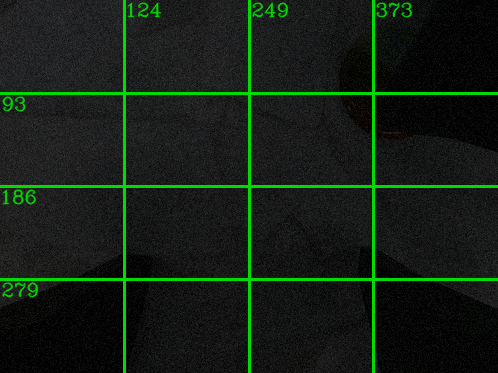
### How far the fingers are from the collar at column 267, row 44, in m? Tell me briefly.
Close to 0.084m.

